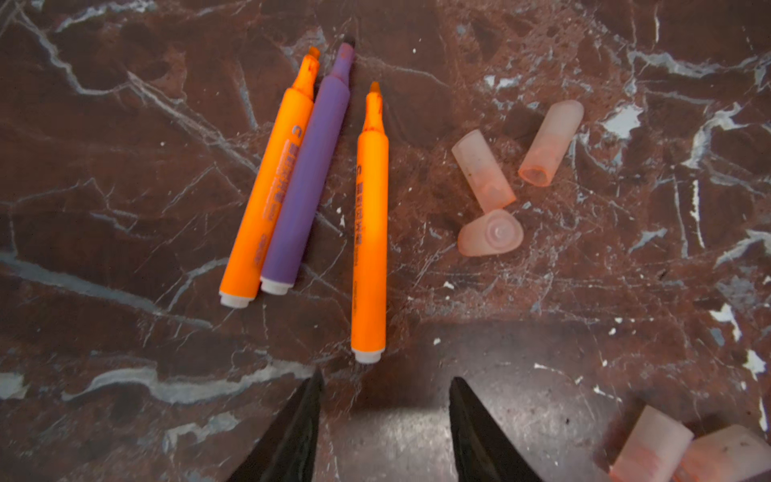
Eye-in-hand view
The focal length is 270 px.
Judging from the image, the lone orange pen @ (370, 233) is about 13 cm long.
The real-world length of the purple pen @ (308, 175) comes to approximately 12 cm.
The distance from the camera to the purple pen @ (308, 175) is 13 cm.
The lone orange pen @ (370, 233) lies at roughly 12 cm from the camera.
